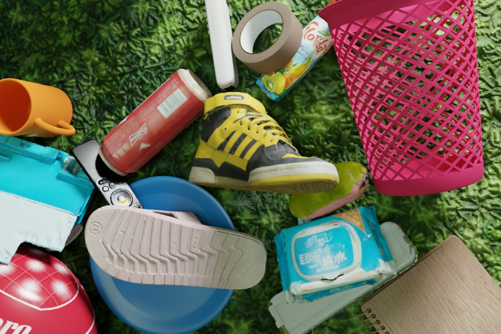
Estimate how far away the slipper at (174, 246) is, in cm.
66.6
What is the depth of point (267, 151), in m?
0.580
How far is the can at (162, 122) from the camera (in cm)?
69.9
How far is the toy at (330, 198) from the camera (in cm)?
63.2
